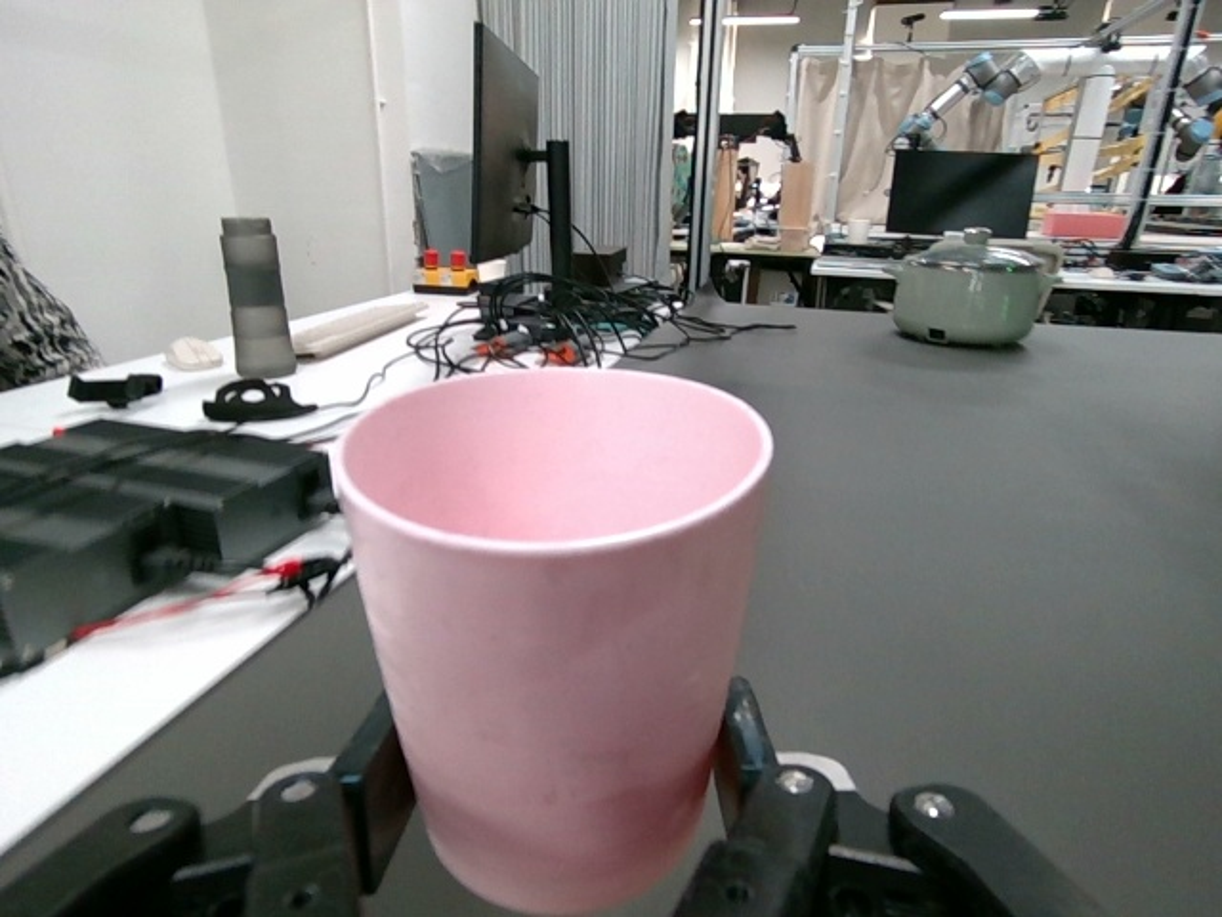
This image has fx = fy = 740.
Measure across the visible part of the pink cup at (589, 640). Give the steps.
Physical size ≈ 5.2 cm
Endpoints: (375, 640), (737, 640)
Size in the image = 737 − 375 = 362 px
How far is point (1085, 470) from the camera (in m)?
0.729
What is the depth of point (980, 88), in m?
3.513
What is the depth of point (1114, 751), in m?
0.362
